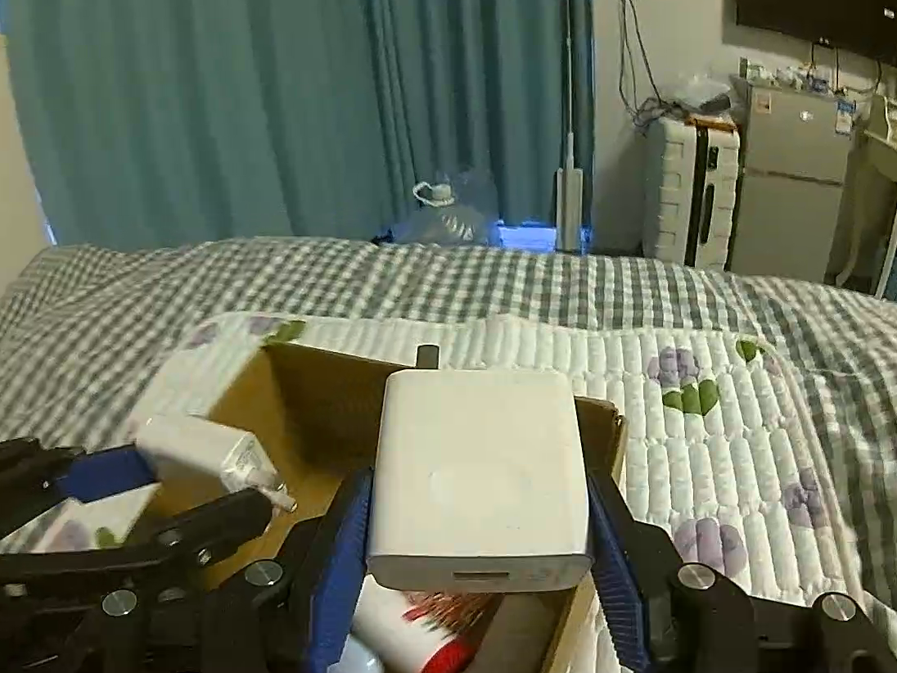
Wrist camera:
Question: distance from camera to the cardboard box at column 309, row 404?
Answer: 12.9 inches

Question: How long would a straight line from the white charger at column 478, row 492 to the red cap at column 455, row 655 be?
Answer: 6.8 inches

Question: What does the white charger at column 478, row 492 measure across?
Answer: 1.9 inches

